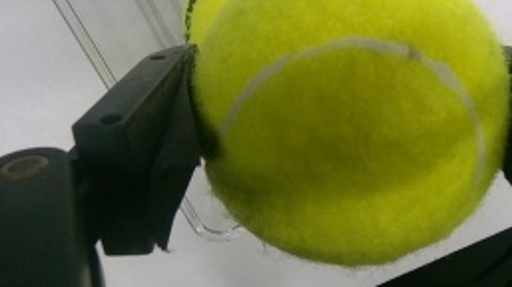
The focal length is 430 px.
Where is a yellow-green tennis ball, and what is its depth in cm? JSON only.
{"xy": [351, 74], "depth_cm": 7.8}
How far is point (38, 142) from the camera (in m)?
0.210
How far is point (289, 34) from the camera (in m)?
0.080
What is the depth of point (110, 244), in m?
0.079
